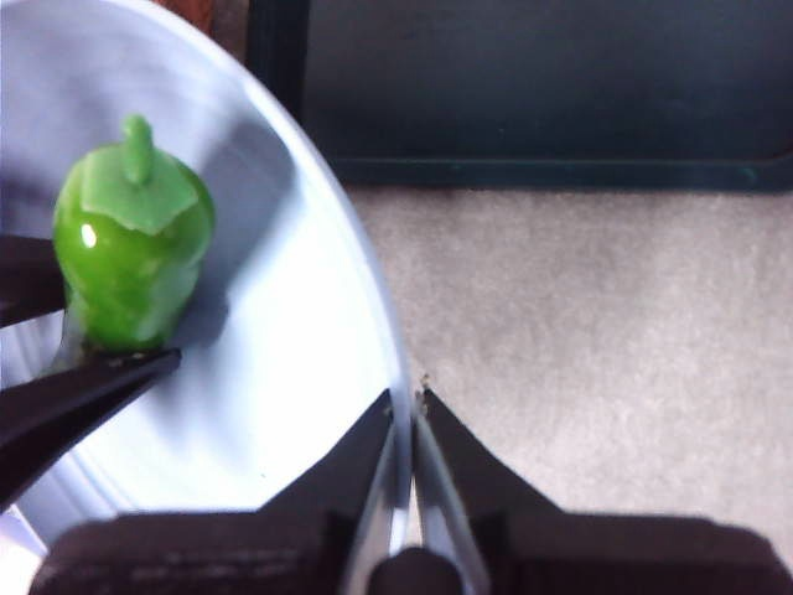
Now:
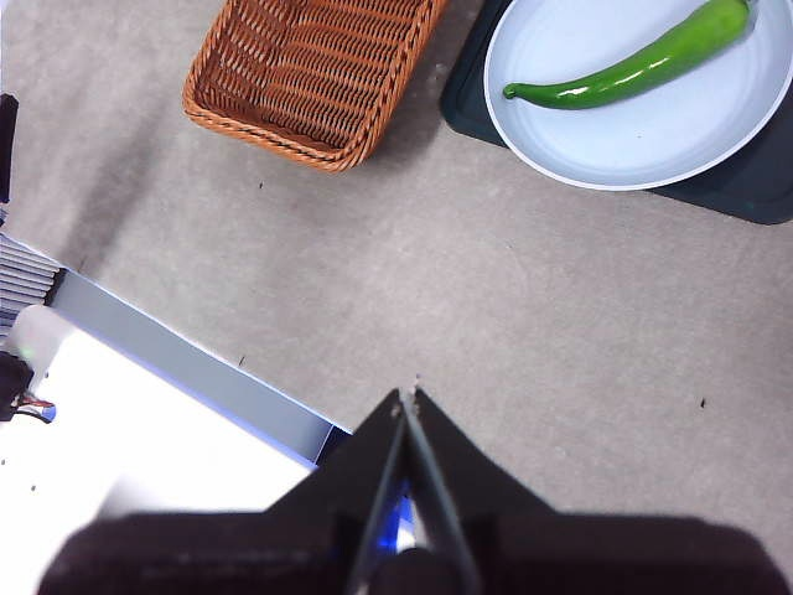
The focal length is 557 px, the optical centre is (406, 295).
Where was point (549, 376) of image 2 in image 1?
hidden
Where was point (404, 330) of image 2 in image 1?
hidden
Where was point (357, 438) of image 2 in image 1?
on the gripper
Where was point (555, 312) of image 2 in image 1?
[491, 427]
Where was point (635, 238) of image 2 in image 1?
[570, 279]
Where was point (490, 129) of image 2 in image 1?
hidden
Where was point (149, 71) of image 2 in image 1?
out of view
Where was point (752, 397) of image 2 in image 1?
out of view
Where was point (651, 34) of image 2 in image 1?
out of view
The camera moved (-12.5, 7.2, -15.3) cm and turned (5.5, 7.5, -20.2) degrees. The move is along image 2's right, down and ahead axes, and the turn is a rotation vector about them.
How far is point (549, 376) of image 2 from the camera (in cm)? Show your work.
In image 1: hidden, so can't triangulate
Estimated depth ≈ 38.5 cm
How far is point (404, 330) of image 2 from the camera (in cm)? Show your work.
In image 1: hidden, so can't triangulate
Estimated depth ≈ 43.0 cm
